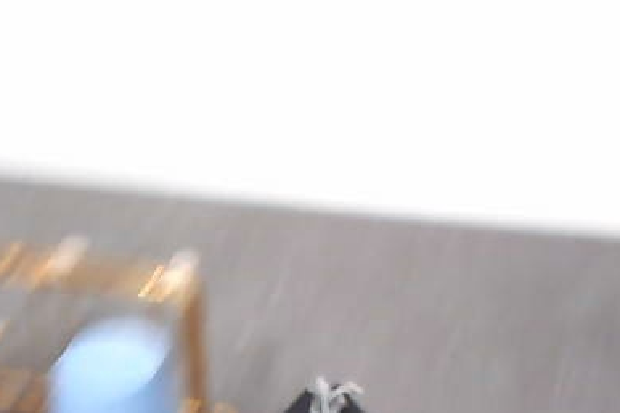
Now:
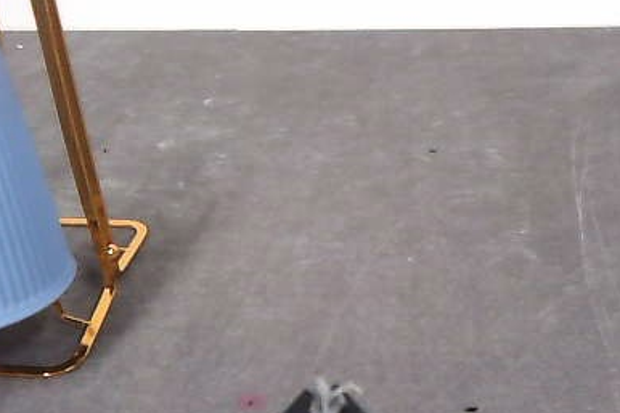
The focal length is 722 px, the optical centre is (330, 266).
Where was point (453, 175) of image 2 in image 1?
[460, 402]
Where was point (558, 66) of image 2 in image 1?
[561, 284]
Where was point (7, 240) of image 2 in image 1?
out of view
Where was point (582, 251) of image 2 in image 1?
out of view
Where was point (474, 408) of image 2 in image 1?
out of view
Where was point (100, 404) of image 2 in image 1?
out of view
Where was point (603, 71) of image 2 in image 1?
[597, 295]
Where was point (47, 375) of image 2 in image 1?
out of view
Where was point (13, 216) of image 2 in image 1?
out of view
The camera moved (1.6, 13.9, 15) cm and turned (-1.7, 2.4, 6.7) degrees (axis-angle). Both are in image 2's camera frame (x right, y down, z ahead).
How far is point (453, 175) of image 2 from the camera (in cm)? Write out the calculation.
Same point in image 1: (460, 402)
Lens distortion: small
Corrected for the turn = (460, 402) rotated by (1.7, -2.4, -6.7) degrees = (442, 365)
Parallax in y = 365 - 175 = 190 px
Pixels from centre = 365 - 266 = 99 px
Depth = (focal length * move down - pixels from centre * move ahead) / parallax = (722 * 13.9 - 99 * 15) / 190 = (10035.8 - 1485) / 190 = 8550.8 / 190 = 45.0 cm
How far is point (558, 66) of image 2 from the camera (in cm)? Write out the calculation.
Same point in image 1: (561, 284)
Lens distortion: small
Corrected for the turn = (561, 284) rotated by (1.7, -2.4, -6.7) degrees = (527, 238)
Parallax in y = 238 - 66 = 172 px
Pixels from centre = 238 - 266 = -28 px
Depth = (focal length * move down - pixels from centre * move ahead) / parallax = (722 * 13.9 - (-28) * 15) / 172 = (10035.8 - (-420)) / 172 = 10455.8 / 172 = 60.8 cm
